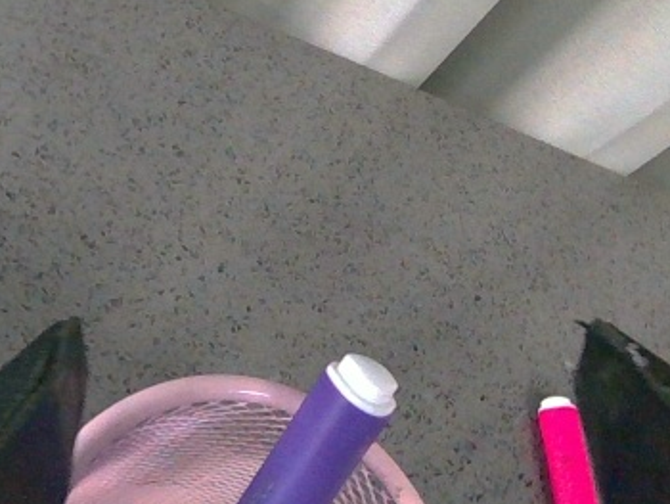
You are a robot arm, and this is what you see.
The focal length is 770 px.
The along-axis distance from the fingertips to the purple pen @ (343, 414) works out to 18 mm.
